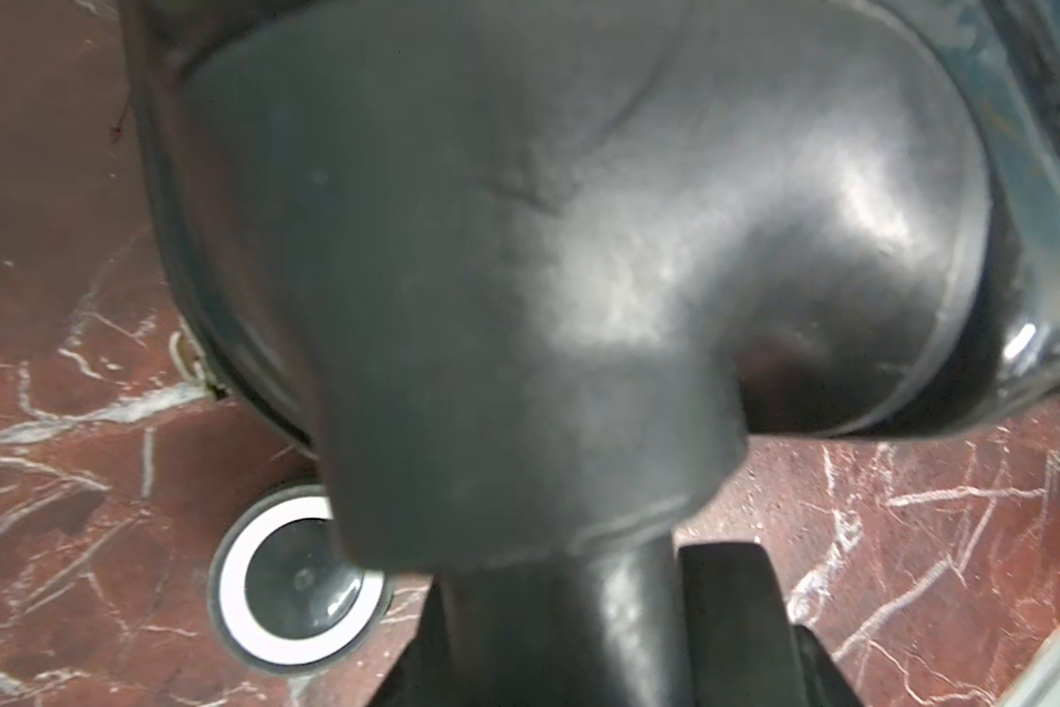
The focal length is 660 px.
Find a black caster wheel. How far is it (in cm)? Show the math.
Position in the image: (300, 606)
Edge pixels: (238, 519), (341, 658)
Size in the image = sqrt((341 - 238)**2 + (658 - 519)**2) = 173 px
Physical size ~ 5.7 cm
Depth = focal length * physical size / size in the image = 660 * 5.7 / 173 = 21.7 cm
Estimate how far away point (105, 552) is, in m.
0.222
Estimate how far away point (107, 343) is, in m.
0.228
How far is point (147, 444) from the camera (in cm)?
23.0
